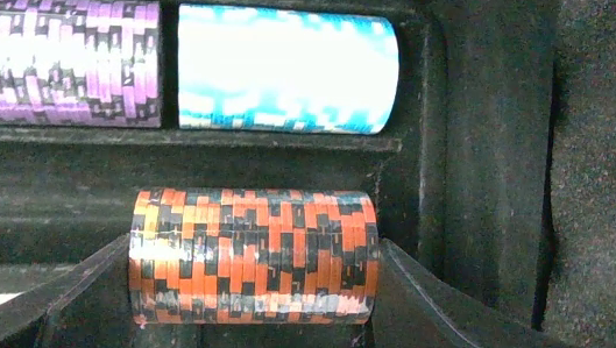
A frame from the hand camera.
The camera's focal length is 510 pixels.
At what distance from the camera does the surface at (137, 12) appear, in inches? 5.8 in
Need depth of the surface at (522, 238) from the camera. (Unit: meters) 0.155 m
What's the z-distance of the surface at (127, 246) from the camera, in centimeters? 13.0 cm
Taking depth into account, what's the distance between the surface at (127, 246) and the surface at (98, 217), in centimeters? 5.3 cm
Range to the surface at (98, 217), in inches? 6.9 in
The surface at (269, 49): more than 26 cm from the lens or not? No
